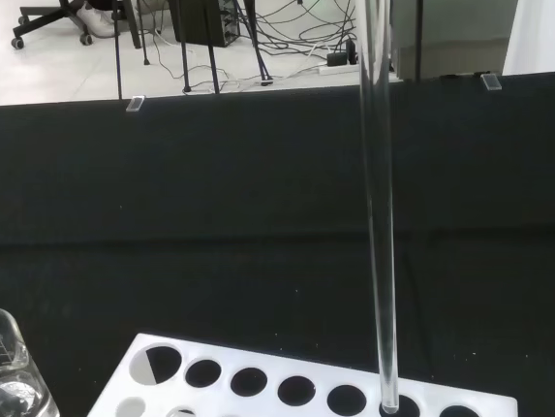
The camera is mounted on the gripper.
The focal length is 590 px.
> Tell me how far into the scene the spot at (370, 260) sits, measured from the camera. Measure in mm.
547 millimeters
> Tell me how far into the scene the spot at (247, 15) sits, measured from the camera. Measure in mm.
2694 millimeters
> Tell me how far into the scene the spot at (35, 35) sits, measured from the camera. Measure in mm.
3318 millimeters
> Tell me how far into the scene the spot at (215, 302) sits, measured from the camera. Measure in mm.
521 millimeters
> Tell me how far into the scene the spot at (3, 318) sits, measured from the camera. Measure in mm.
395 millimeters
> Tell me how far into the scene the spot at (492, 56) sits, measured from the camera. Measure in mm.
2216 millimeters
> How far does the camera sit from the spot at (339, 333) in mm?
481 millimeters
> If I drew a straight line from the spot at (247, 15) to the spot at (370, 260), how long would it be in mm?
2348 millimeters
